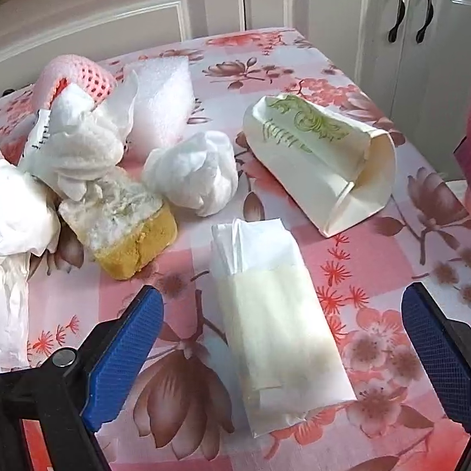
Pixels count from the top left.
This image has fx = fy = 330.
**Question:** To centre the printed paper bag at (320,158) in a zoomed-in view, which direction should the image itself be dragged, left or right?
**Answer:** left

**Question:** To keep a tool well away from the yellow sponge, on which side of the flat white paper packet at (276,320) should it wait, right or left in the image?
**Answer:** right

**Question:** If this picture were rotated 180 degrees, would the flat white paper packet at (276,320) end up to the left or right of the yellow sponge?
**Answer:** left

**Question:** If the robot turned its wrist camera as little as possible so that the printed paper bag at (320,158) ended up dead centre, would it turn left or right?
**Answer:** right

